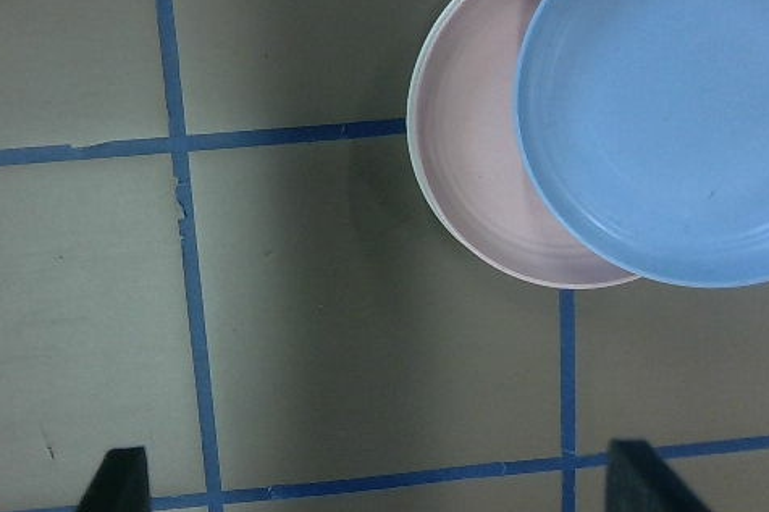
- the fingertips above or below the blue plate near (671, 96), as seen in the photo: below
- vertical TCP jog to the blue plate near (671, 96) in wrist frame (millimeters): 82 up
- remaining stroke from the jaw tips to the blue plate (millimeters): 311
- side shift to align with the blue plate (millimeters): 203 to the right
